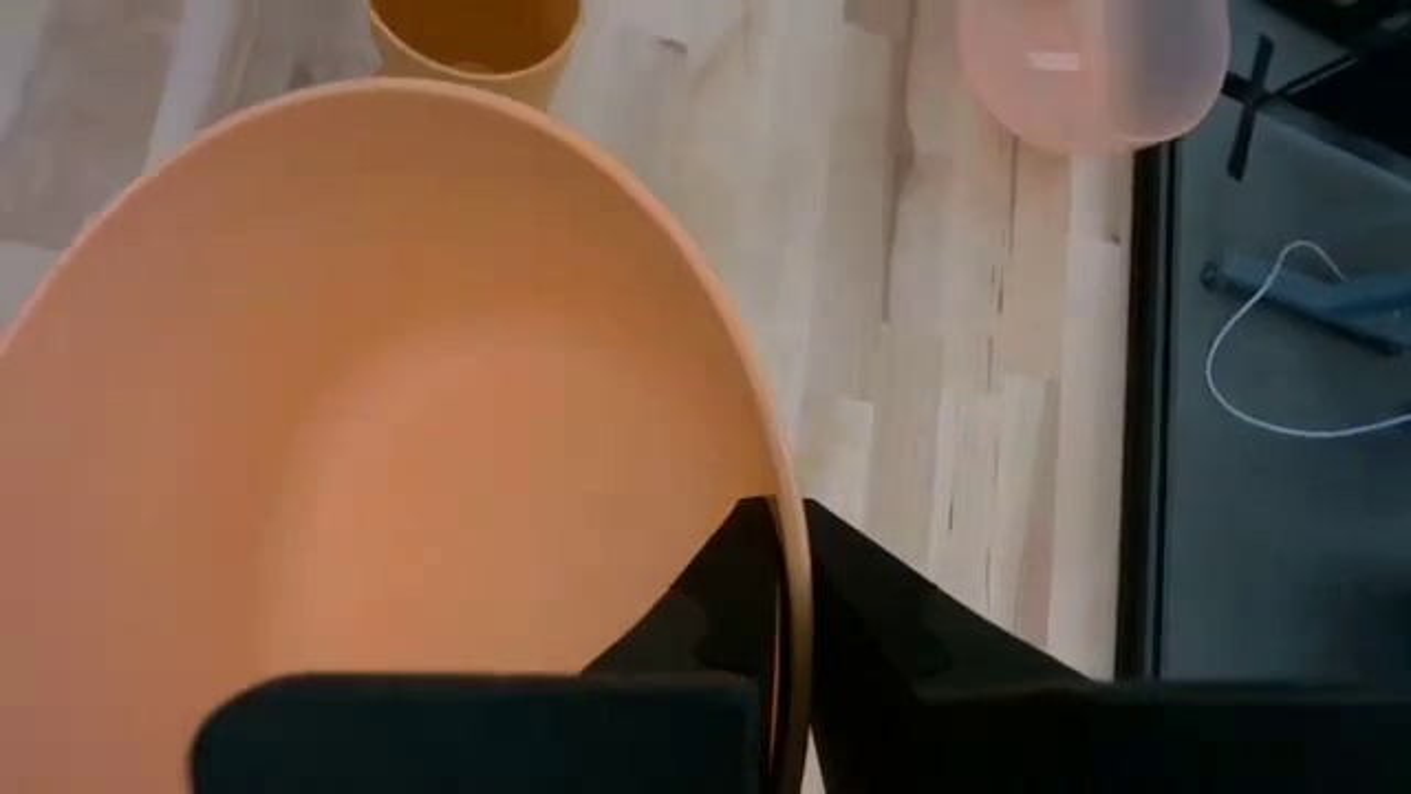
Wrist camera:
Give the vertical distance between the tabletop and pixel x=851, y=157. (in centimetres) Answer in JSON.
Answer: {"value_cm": 0.0}
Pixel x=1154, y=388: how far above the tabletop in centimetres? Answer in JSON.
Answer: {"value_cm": 1.7}
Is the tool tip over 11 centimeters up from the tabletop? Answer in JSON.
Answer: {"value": true}
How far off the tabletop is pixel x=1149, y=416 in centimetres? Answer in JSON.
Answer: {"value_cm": 1.5}
